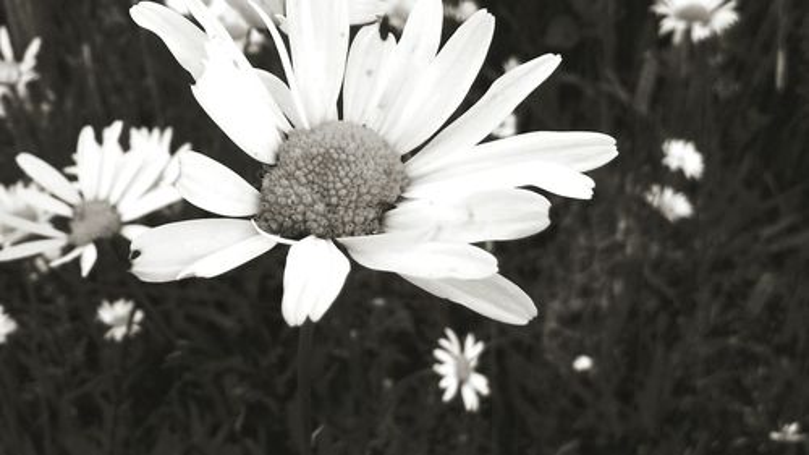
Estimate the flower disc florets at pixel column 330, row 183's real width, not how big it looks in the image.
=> 1.5 cm
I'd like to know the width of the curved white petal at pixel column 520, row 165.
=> 0.5 cm
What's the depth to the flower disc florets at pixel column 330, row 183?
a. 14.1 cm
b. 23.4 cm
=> a
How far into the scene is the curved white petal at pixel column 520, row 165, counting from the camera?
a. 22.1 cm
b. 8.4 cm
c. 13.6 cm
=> c
